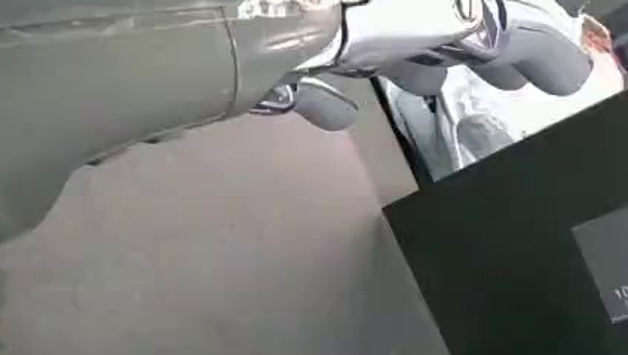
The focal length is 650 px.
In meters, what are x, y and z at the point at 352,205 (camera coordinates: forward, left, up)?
(0.353, -0.022, -0.016)

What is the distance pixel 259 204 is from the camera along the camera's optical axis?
11.88 inches

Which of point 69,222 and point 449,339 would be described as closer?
point 69,222

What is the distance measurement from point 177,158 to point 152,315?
0.069m

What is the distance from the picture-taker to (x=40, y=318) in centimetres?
21.2

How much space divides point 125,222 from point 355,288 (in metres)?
0.125

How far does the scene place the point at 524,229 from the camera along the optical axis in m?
0.319

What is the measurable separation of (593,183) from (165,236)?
0.194m

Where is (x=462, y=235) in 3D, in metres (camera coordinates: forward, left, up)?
(0.343, -0.081, -0.031)

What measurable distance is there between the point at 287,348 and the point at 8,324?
0.111 metres

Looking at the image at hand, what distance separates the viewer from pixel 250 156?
1.017 ft

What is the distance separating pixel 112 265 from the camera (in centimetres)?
23.7

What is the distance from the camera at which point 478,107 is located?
1.412 ft

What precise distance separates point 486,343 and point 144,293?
19.3 centimetres

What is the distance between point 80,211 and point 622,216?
230 millimetres

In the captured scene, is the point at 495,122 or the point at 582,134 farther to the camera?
the point at 495,122

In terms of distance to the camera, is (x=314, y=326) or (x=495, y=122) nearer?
(x=314, y=326)

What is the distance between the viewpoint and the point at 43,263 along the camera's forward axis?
0.722 feet

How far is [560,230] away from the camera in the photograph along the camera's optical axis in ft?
1.009

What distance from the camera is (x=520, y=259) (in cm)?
32.3

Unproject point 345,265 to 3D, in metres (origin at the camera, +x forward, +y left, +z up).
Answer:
(0.329, -0.016, -0.045)
